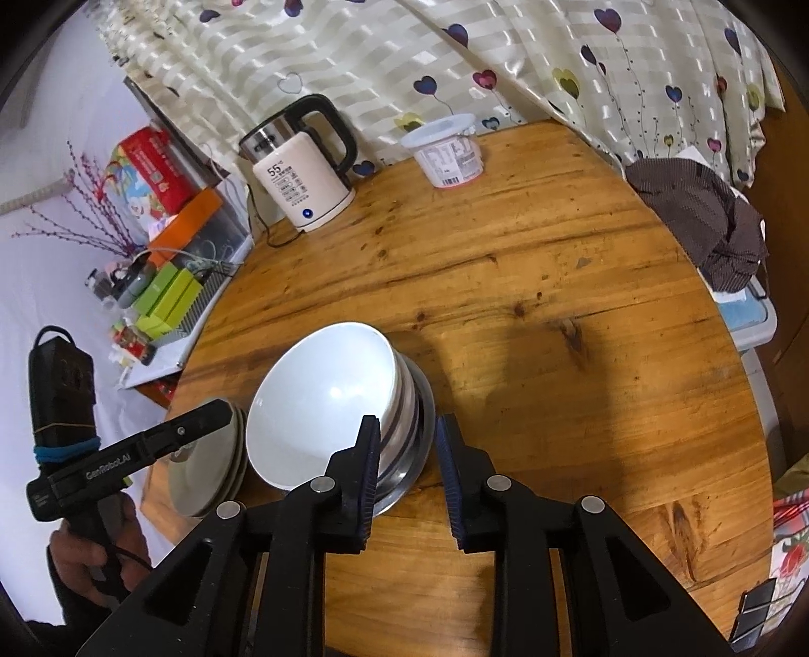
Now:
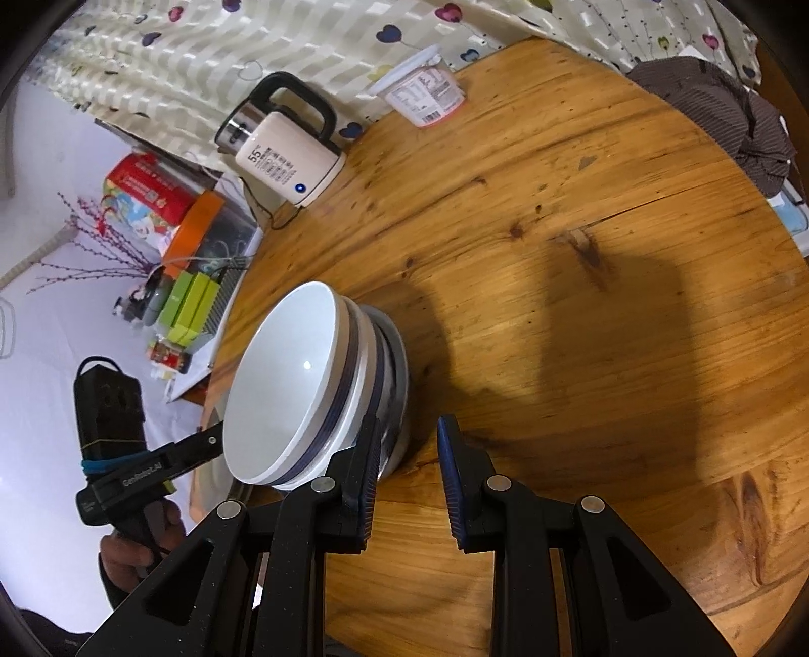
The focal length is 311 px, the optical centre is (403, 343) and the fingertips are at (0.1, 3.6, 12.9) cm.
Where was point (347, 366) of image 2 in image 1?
[399, 404]
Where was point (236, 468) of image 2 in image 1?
[268, 474]
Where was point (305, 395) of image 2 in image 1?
[325, 421]
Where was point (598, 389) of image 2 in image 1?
[570, 440]
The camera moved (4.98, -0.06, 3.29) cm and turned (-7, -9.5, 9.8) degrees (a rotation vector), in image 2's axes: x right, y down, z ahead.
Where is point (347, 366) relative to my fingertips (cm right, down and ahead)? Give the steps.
Same point in image 1: (399, 404)
Lens distortion: small
Without the rotation = (399, 404) rotated by (7, 9.5, -9.8) degrees = (458, 361)
Shift in x = 458 − 347 = 111 px
Pixels from centre = 458 − 403 = 55 px
Depth = (focal length × move right − pixels from centre × move ahead) ÷ shift = (311 × 4.98 − 55 × 3.29) ÷ 111 = (1548.78 − 180.95) ÷ 111 = 1367.83 ÷ 111 = 12.3 cm
Right of the camera = (x − centre x) × depth ÷ focal length = (347 − 403) × 12.3 ÷ 311 = -2.2 cm
Down from the camera = (y − centre y) × depth ÷ focal length = (366 − 343) × 12.3 ÷ 311 = 0.9 cm
From the fingertips = (right, down, depth) − fingertips = (-2.2, 0.9, 12.3) − (0.1, 3.6, 12.9) = (-2.3, -2.7, -0.6) cm
Between the fingers? no
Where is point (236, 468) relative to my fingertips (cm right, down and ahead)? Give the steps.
Same point in image 1: (268, 474)
Lens distortion: too large to triangulate
Depth by eye ≈ 13.4 cm
Right of the camera ≈ -8.6 cm
Down from the camera ≈ 6.5 cm
From the fingertips = (right, down, depth) − fingertips = (-8.6, 6.5, 13.4) − (0.1, 3.6, 12.9) = (-8.7, 2.9, 0.5) cm
Between the fingers? no
